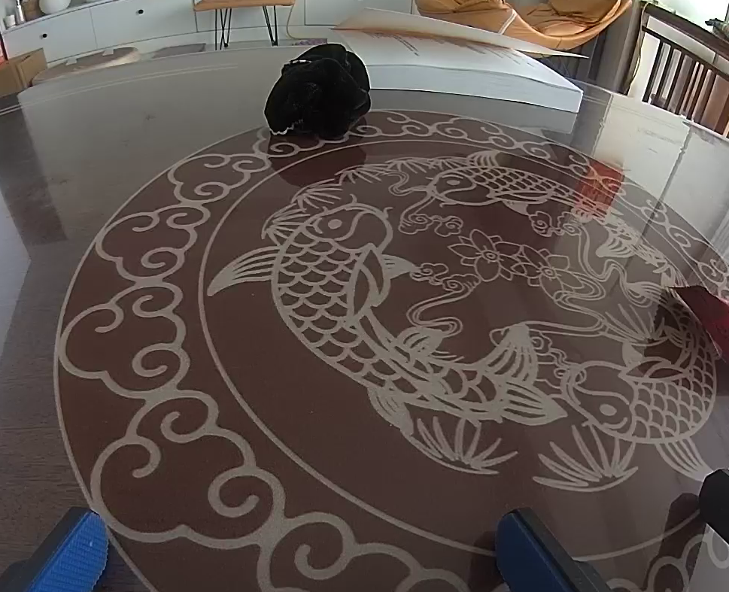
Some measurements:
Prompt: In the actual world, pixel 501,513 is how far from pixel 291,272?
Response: about 4.5 inches

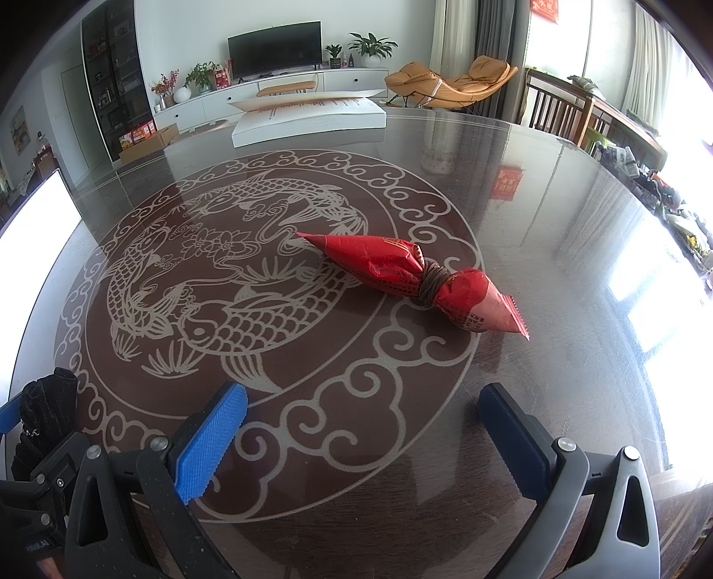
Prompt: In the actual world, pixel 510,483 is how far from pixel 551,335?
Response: about 3.5 inches

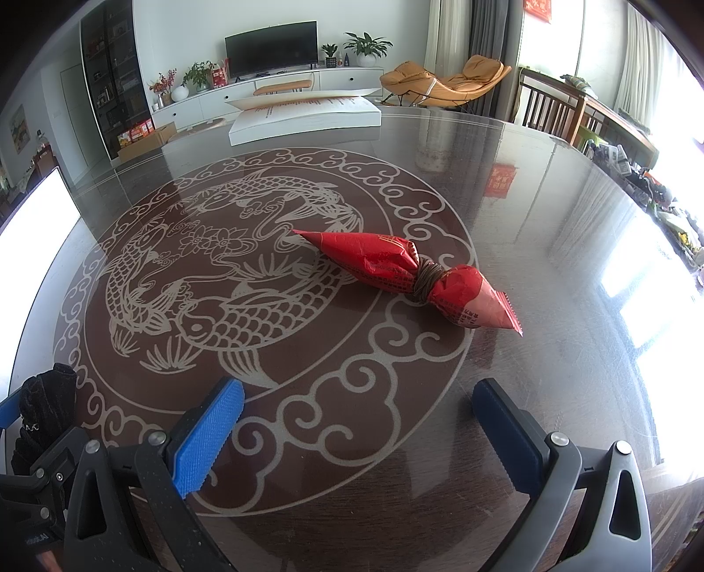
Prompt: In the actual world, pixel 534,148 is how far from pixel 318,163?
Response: about 14.6 inches

